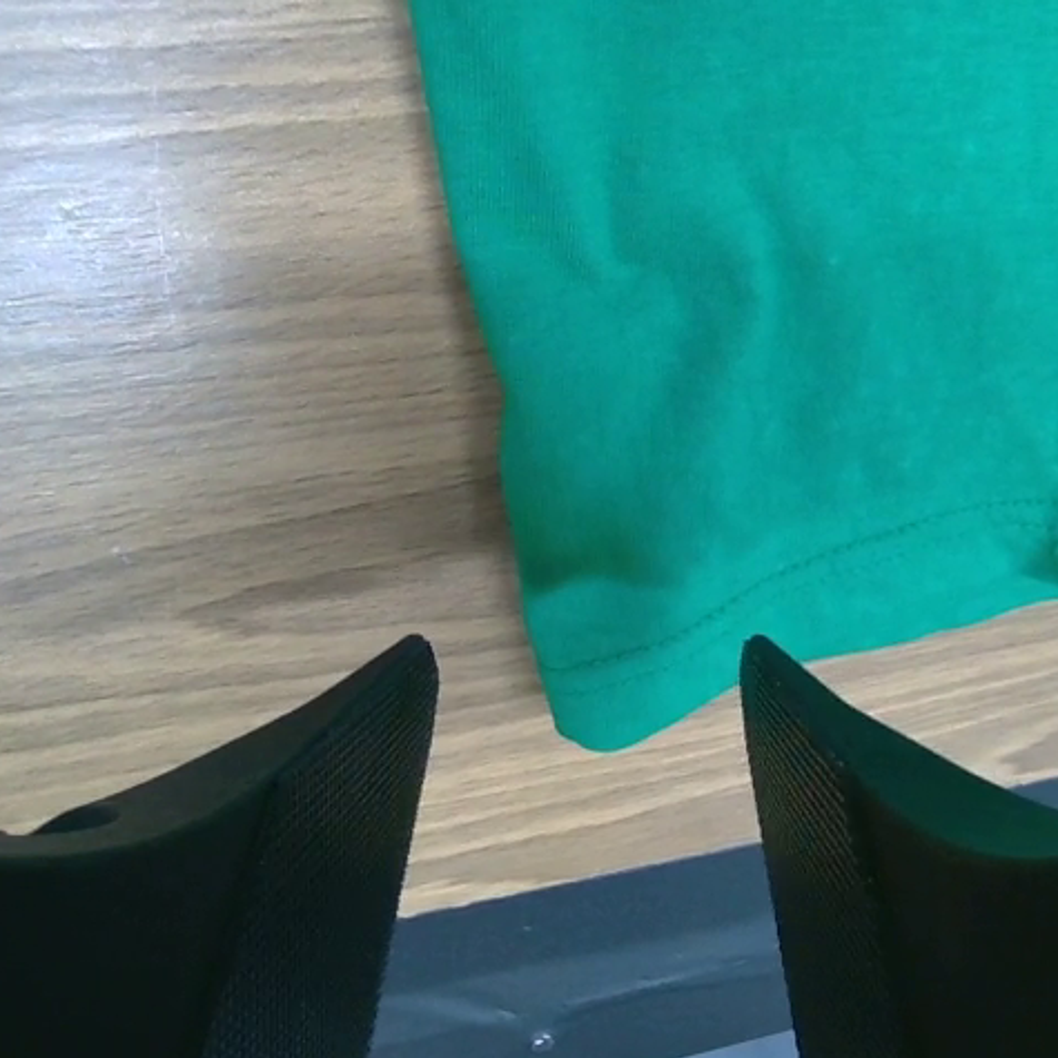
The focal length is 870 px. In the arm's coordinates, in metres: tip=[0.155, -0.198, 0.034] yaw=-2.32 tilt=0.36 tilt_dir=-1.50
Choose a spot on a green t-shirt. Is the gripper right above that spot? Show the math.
Green t-shirt: at (836, 312)
Where the gripper would land: (568, 593)
Gap right in the image ≈ 0.048 m
Gap up in the image ≈ 0.047 m
Image right, in the arm's axes = (cos(yaw), sin(yaw)) = (cos(-2.32), sin(-2.32)) = (-0.681, -0.732)
Image up, in the arm's axes = (-sin(yaw), cos(yaw)) = (0.732, -0.681)
Move = gap right · image right + gap up · image up = 0.048 · (-0.681, -0.732) + 0.047 · (0.732, -0.681) = (0.002, -0.067) m
Target = tip + move = (0.155, -0.198) + (0.002, -0.067) = (0.157, -0.265) m
Distance to move = √(0.002² + (-0.067)²) = 0.067 m
Lined up (within 0.02 m)? 0.067 ≥ 0.02, so no
